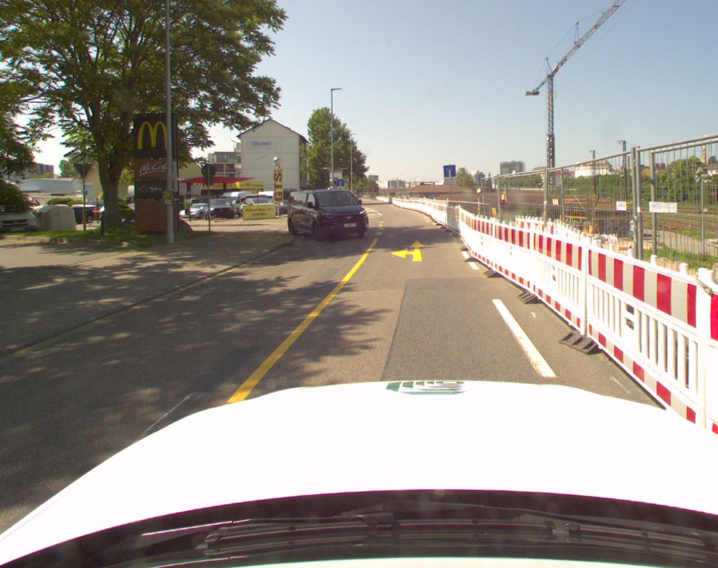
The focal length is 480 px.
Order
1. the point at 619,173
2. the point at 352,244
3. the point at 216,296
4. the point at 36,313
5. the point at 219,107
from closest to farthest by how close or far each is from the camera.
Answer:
the point at 619,173
the point at 36,313
the point at 216,296
the point at 352,244
the point at 219,107

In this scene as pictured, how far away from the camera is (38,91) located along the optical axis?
17.5 meters

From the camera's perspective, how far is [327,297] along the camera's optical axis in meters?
7.86

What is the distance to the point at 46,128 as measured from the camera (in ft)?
56.4

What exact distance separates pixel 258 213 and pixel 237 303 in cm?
3004

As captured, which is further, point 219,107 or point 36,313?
point 219,107

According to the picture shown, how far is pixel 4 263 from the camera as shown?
13.0 meters

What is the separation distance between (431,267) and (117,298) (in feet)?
19.2

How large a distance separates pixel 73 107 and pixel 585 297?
17917 mm

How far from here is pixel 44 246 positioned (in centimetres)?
1692

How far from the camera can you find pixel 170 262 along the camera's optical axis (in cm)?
1249

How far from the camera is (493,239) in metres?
9.00

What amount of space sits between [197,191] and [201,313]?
2315 inches

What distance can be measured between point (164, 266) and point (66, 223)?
17.3m

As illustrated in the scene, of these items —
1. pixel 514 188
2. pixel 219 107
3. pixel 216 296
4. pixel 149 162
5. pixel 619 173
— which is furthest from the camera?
pixel 219 107

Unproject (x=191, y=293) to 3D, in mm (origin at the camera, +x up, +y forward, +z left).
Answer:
(-99, 9060, 2888)

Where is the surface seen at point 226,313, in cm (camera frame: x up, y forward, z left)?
(-36, 726, 182)

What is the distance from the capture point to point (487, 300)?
276 inches

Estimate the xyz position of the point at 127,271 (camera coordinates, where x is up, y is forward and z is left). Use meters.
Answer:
(0.35, 11.31, 4.99)

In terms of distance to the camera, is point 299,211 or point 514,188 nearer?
point 514,188

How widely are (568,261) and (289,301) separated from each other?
13.8ft

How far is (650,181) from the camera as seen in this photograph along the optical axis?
4.33 meters

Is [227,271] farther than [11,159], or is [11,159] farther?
[11,159]
